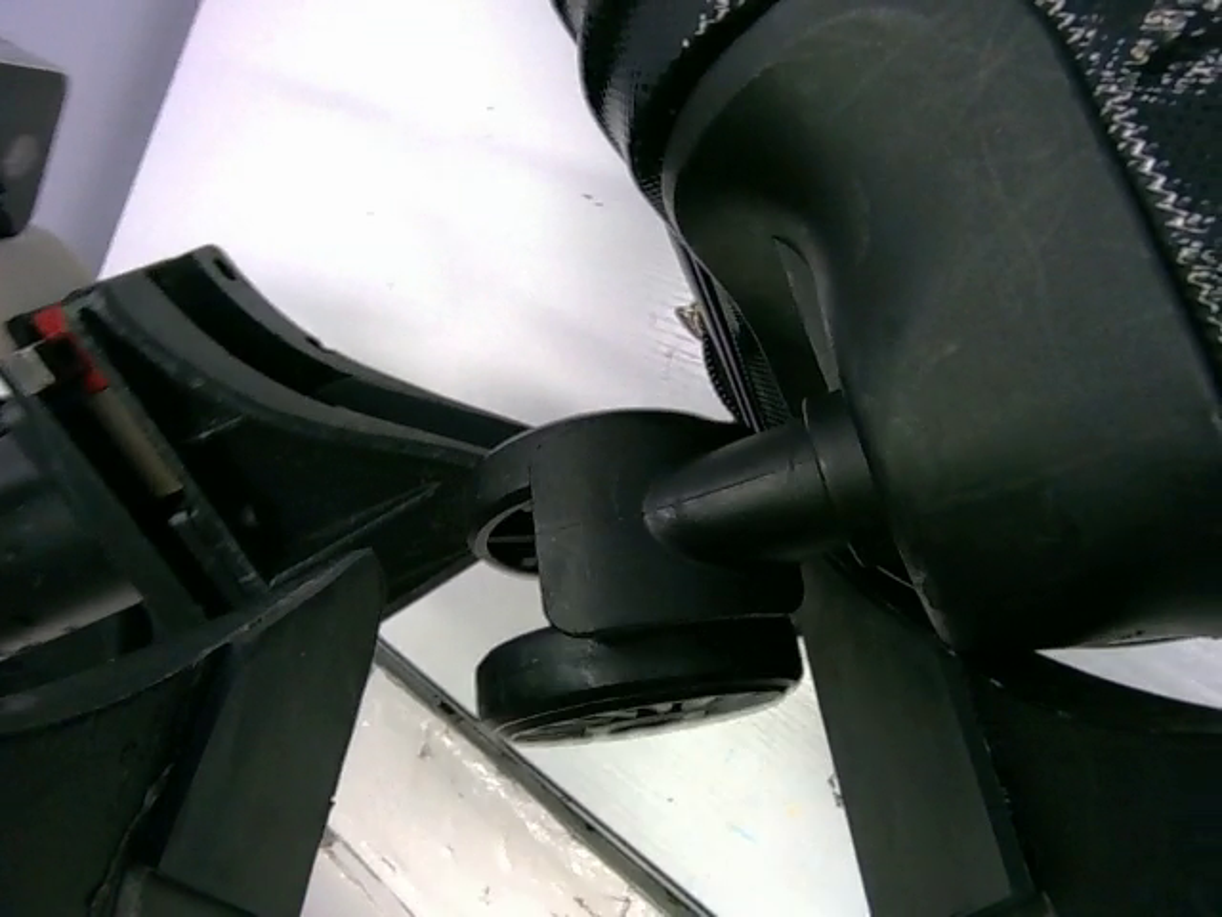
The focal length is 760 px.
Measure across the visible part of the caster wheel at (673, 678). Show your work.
Actual size ~ 5.2 cm
Opposite edges: (475, 688), (801, 672)
Apparent size = sqrt((801 - 475)**2 + (688 - 672)**2) = 326 px
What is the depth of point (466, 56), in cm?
39.4
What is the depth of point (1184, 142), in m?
0.064
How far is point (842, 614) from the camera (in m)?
0.121
